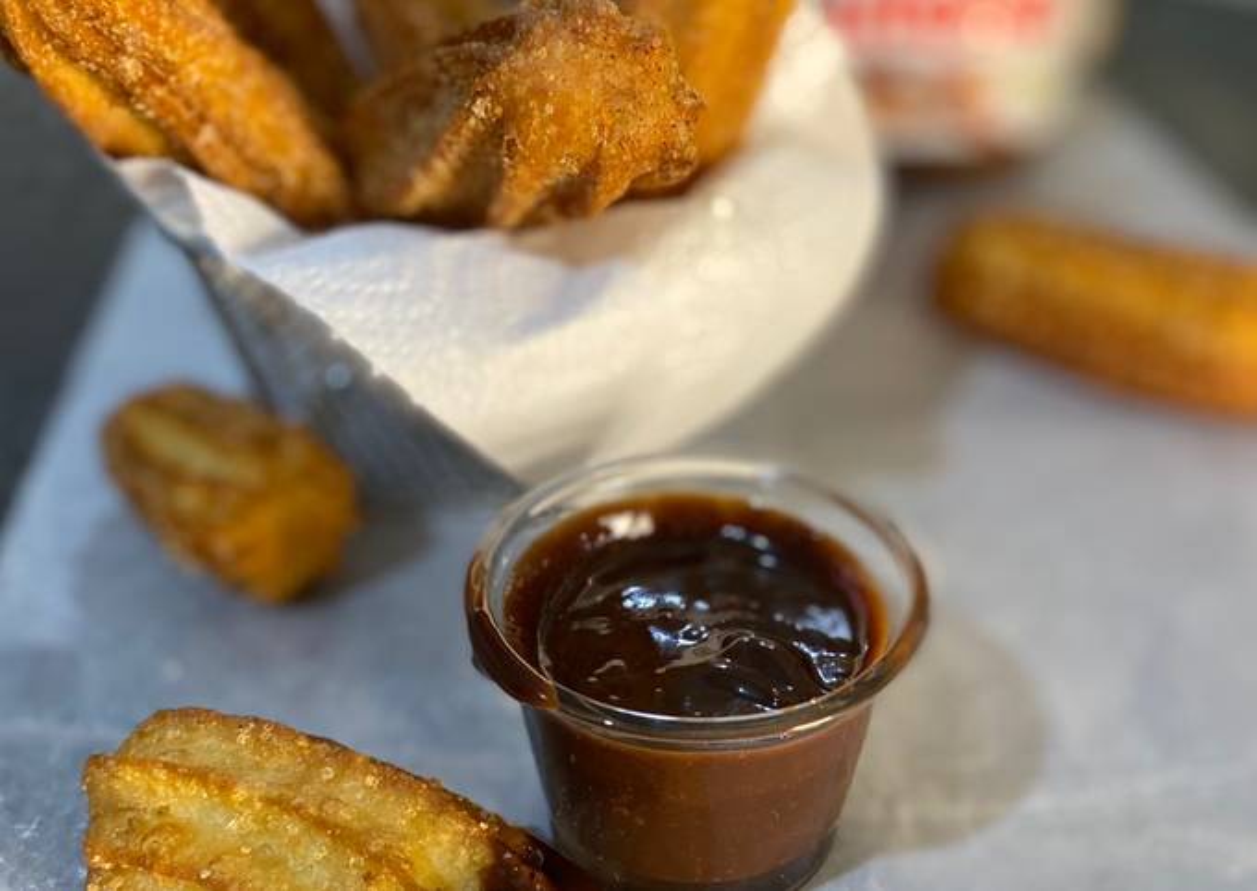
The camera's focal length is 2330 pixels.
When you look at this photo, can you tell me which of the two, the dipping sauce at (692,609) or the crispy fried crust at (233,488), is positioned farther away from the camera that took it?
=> The crispy fried crust
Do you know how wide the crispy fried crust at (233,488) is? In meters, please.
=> 0.026 m
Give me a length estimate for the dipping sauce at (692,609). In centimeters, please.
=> 5.0 cm
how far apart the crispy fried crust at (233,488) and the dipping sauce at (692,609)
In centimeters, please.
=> 8.6 cm
